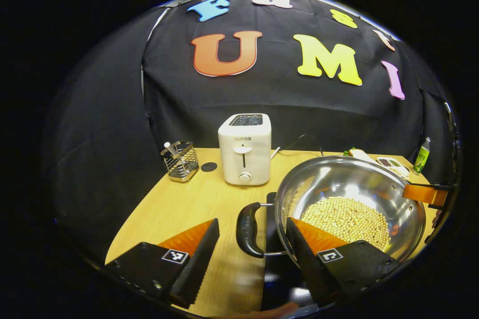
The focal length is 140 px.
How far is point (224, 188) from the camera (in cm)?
33.0
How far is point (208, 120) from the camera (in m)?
0.551
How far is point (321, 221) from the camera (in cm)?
18.7
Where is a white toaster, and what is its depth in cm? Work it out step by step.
Location: (245, 131)
Opposite edges: (220, 149), (271, 149)
Apparent size = 271 - 220 = 51 px
Actual size: about 11.0 cm
Distance from the camera = focal length * actual size / apparent size = 140 * 11.0 / 51 = 30.2 cm
